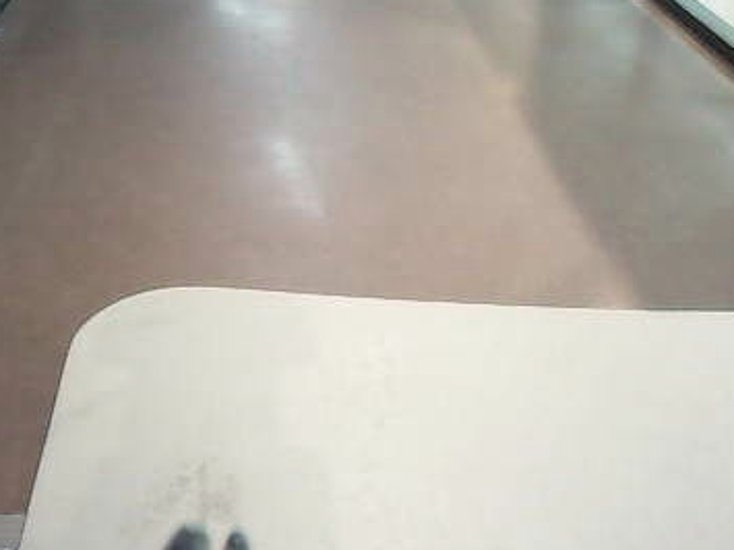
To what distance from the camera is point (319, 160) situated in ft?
6.342

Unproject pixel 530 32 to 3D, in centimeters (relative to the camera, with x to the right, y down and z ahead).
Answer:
(45.3, -67.5, 259.7)

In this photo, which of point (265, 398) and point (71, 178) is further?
point (71, 178)

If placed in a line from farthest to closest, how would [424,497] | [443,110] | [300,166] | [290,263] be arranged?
1. [443,110]
2. [300,166]
3. [290,263]
4. [424,497]

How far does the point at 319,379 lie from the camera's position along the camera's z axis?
1.260 ft

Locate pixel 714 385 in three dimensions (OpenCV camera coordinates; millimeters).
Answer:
(142, 44, 402)

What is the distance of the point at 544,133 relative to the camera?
209.3 centimetres

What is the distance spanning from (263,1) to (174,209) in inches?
46.16

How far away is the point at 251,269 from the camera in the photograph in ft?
5.242

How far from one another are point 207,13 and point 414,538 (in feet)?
8.055

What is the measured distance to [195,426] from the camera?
1.173ft

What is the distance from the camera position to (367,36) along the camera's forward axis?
8.221ft

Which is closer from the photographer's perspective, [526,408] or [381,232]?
[526,408]

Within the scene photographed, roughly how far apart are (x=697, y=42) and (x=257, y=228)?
152.1 centimetres

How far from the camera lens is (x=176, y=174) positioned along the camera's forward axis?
1.853 meters

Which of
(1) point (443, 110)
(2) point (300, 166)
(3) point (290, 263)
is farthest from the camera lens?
(1) point (443, 110)

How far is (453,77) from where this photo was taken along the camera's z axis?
231.4 centimetres

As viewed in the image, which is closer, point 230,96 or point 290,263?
point 290,263

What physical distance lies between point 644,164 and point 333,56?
83.5 cm

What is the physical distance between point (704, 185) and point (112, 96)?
1.307m

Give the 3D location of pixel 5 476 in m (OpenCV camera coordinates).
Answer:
(-0.464, 0.258, 1.206)

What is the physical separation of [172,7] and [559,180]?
129.9 centimetres

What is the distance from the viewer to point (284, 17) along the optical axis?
2.592 metres
